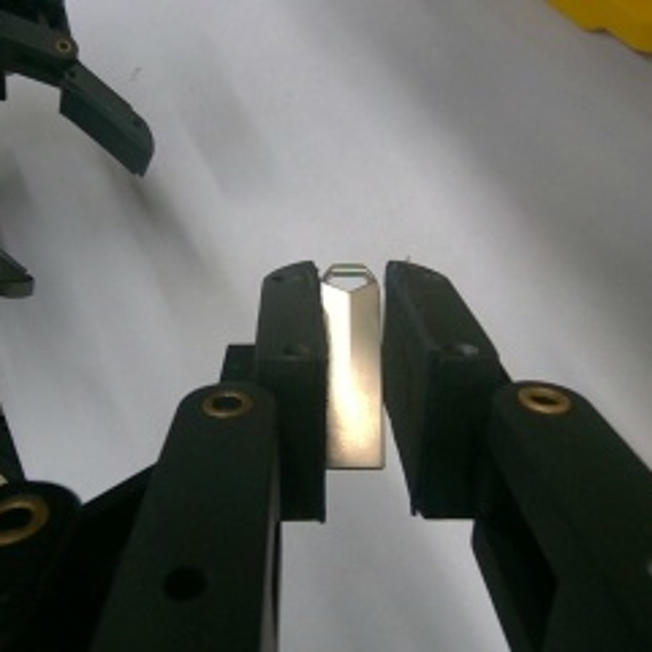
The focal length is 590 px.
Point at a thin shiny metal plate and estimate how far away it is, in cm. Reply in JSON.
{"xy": [357, 368], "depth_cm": 9.6}
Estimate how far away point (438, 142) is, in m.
0.235
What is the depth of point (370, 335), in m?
0.097
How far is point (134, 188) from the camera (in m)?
0.279
